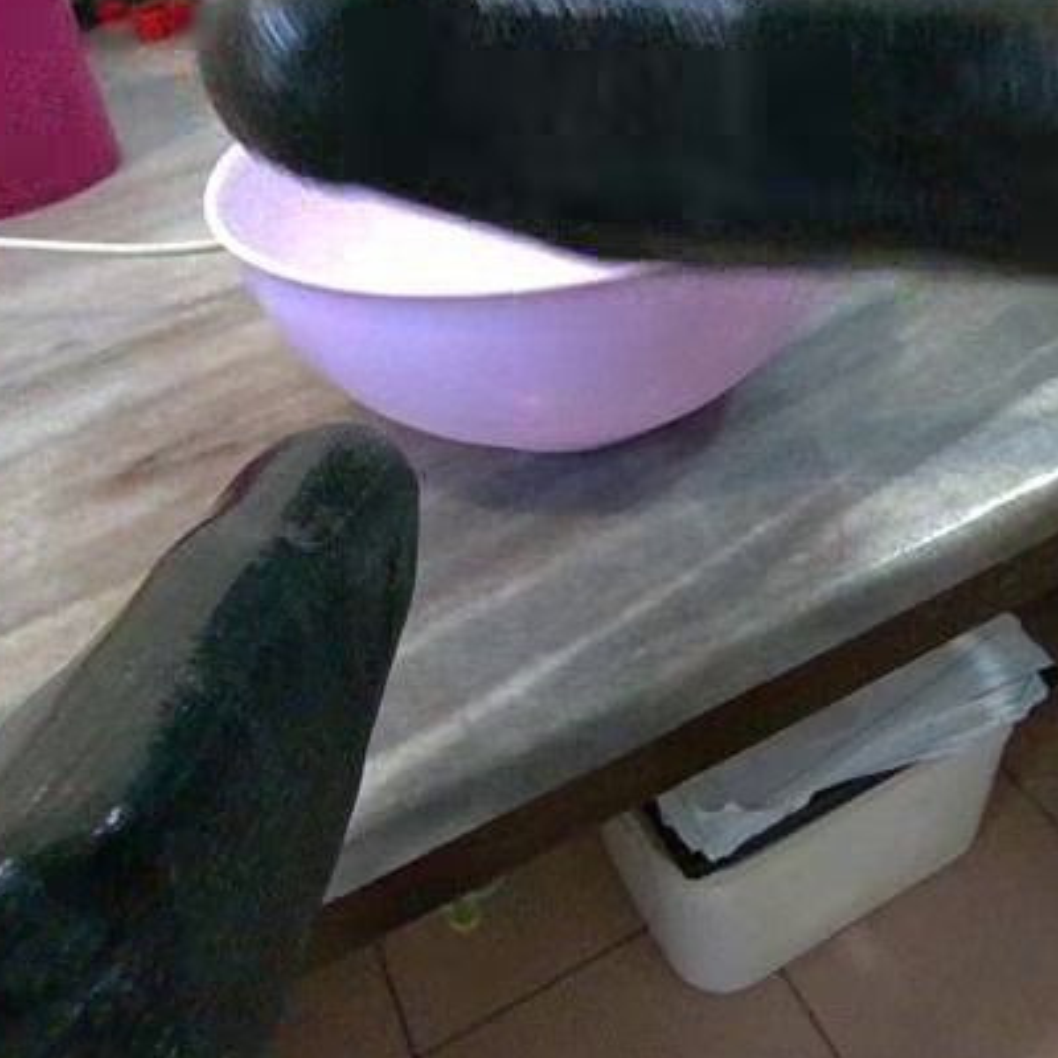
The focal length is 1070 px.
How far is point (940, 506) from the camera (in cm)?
22.1
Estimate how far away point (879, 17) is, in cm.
6.4
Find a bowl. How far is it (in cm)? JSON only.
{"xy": [472, 329], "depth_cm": 19.3}
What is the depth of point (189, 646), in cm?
6.5
